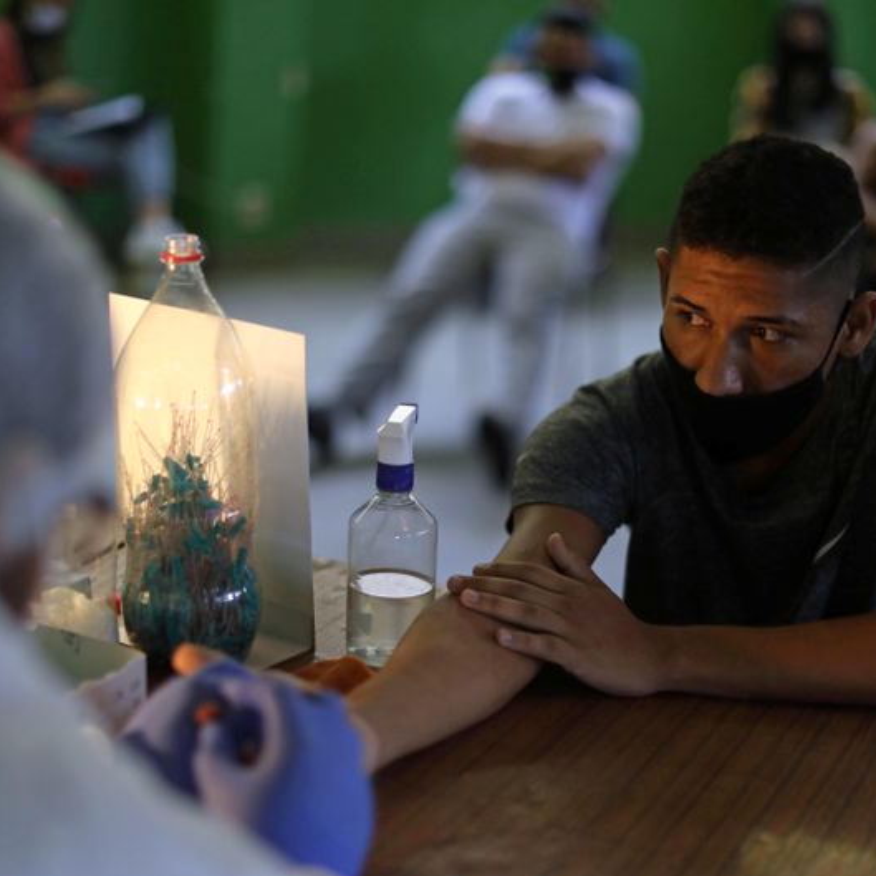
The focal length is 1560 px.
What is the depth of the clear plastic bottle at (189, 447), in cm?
127.4
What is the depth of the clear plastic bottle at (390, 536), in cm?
138.0
